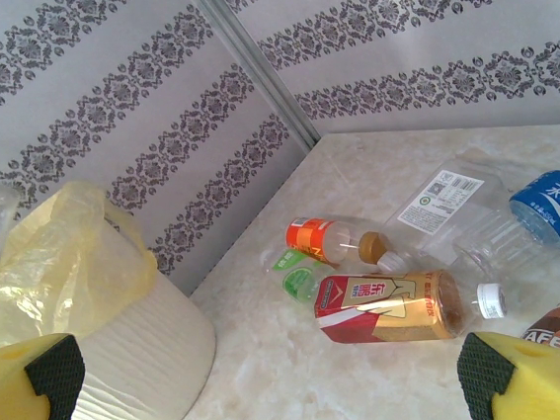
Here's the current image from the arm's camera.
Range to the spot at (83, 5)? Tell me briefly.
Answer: It's about 62.4 centimetres away.
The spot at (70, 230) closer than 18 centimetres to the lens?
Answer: nope
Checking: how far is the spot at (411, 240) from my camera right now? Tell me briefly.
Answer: I'd say 43.5 centimetres.
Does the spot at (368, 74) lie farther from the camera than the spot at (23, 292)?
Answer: yep
